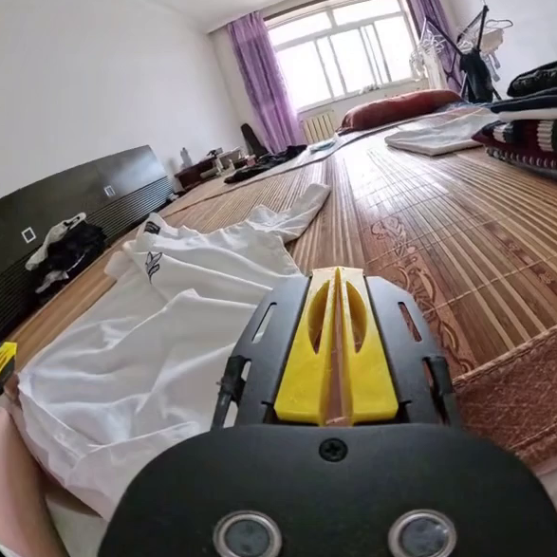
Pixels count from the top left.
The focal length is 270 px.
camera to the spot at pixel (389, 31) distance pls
approx. 10.3 feet

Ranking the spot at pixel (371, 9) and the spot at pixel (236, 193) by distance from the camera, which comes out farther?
the spot at pixel (371, 9)

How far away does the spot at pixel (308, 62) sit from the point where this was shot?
approx. 12.6 feet

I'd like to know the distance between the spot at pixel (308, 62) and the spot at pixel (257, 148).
approx. 6.2 feet

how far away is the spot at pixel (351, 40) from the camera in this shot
approx. 11.3 feet

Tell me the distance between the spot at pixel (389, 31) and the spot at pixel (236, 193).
approx. 15.8 feet

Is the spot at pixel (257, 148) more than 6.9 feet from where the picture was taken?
yes

